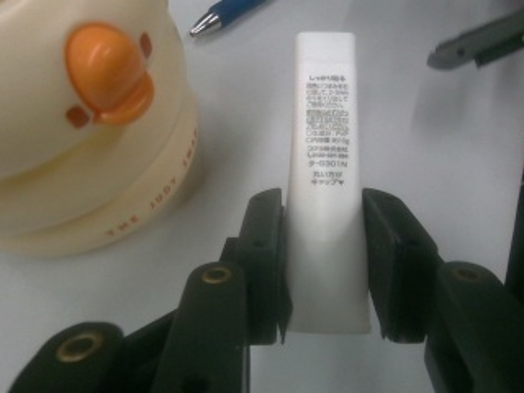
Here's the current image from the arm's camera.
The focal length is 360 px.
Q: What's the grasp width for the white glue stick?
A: About 1.9 cm.
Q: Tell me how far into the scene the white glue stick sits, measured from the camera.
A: The camera is 9.4 cm from the white glue stick.
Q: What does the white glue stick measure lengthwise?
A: About 8.6 cm.
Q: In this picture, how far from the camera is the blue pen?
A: 18.4 cm from the camera.
